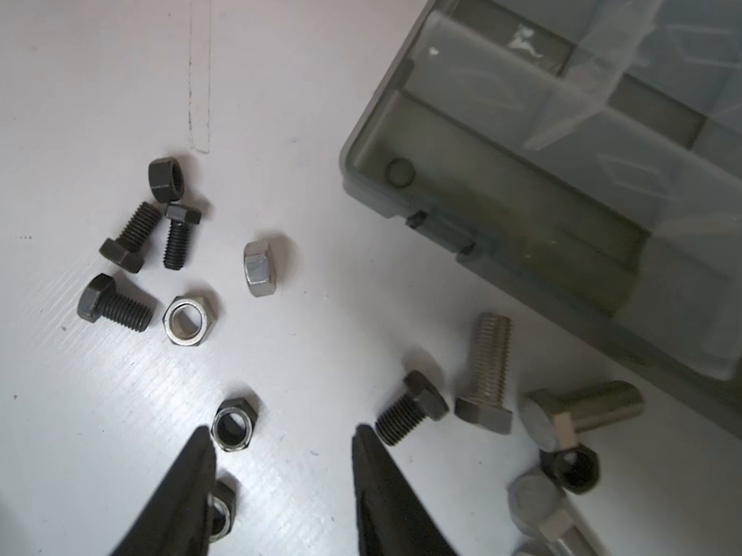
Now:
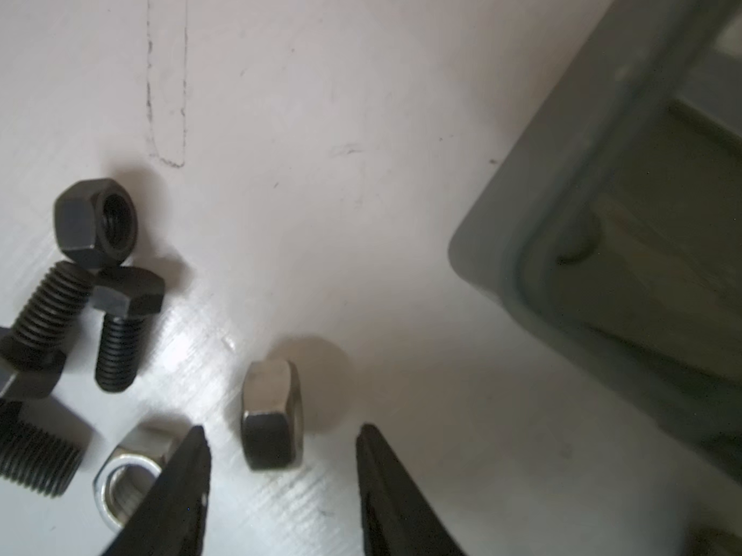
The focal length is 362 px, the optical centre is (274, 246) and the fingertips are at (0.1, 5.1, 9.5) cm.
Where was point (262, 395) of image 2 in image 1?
[252, 251]
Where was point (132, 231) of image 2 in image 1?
[182, 186]
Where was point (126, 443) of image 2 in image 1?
[180, 296]
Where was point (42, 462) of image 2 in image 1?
[132, 313]
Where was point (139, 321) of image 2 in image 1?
[189, 228]
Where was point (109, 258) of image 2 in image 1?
[174, 195]
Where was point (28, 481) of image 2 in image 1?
[126, 322]
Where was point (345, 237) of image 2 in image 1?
[294, 184]
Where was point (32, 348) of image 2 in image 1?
[133, 244]
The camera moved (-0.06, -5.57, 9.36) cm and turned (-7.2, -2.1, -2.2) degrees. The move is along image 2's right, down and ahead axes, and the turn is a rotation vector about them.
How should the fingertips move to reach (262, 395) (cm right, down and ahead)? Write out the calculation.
Same point in image 1: (252, 251)
Lens distortion: small
Corrected for the turn = (252, 251) rotated by (7.2, 2.1, 2.2) degrees = (266, 205)
Parallax in y = 205 - 395 = -190 px
Pixels from centre = 205 - 246 = -41 px
Depth = (focal length * move down - pixels from centre * move ahead) / parallax = (362 * (-5.57) - (-41) * 9.36) / (-190) = (-2016.34 - (-383.76)) / (-190) = -1632.58 / (-190) = 8.6 cm
Right of the camera ~ -0.3 cm
Down from the camera ~ 3.3 cm
From the fingertips = (right, down, depth) - fingertips = (-0.3, 3.3, 8.6) - (0.1, 5.1, 9.5) = (-0.4, -1.8, -0.9) cm
Between the fingers? no
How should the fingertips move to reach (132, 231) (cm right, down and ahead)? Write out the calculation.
Same point in image 1: (182, 186)
Lens distortion: small
Corrected for the turn = (182, 186) rotated by (7.2, 2.1, 2.2) degrees = (197, 135)
Parallax in y = 135 - 231 = -96 px
Pixels from centre = 135 - 246 = -111 px
Depth = (focal length * move down - pixels from centre * move ahead) / parallax = (362 * (-5.57) - (-111) * 9.36) / (-96) = (-2016.34 - (-1038.96)) / (-96) = -977.38 / (-96) = 10.2 cm
Right of the camera = (x - centre x) * depth / focal length = (132 - 274) * 10.2 / 362 = -4.0 cm
Down from the camera = (y - centre y) * depth / focal length = (231 - 246) * 10.2 / 362 = -0.4 cm
From the fingertips = (right, down, depth) - fingertips = (-4.0, -0.4, 10.2) - (0.1, 5.1, 9.5) = (-4.1, -5.5, 0.7) cm
Between the fingers? no
